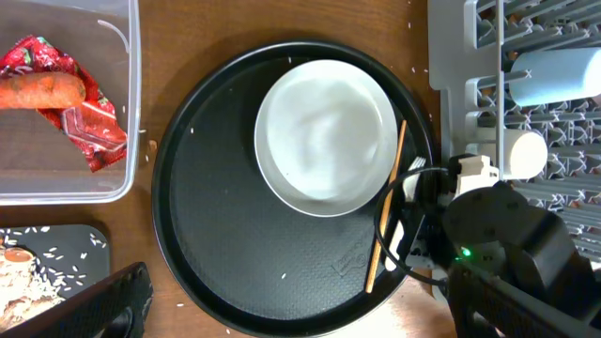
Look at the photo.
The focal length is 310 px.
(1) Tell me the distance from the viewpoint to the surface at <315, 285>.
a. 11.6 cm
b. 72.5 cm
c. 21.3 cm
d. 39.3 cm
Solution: d.
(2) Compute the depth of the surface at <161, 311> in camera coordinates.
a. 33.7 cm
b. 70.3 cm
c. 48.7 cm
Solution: a.
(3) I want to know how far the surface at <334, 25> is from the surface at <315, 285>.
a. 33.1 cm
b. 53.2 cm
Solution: a.
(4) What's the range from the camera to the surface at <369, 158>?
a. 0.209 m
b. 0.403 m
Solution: b.
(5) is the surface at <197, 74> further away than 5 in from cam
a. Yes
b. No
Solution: a.
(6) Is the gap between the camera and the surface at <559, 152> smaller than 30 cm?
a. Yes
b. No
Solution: b.
